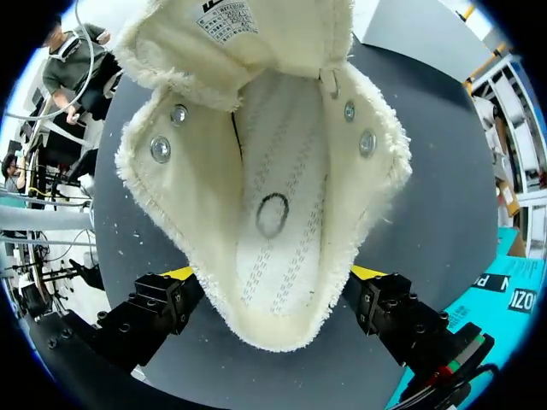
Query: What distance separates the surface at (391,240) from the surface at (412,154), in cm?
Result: 9.2
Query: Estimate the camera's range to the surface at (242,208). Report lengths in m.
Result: 0.132
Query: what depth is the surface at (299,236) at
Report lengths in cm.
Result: 12.8
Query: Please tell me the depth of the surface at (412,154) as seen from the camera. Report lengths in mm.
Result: 142
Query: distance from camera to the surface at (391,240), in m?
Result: 0.137
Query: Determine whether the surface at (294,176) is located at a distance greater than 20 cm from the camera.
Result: Nope
